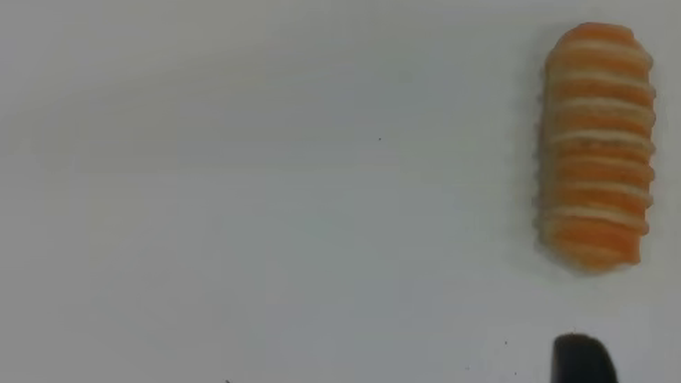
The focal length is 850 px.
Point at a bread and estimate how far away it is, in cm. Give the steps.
Pixel: (597, 144)
Edges: (593, 271), (599, 24)
Span in pixels = sqrt((599 - 593)^2 + (271 - 24)^2) = 247 px
Real span: about 14.8 cm
Distance = focal length * real span / span in pixels = 850 * 14.8 / 247 = 50.9 cm
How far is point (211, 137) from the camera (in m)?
0.504
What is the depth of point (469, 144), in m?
0.508
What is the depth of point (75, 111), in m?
0.506
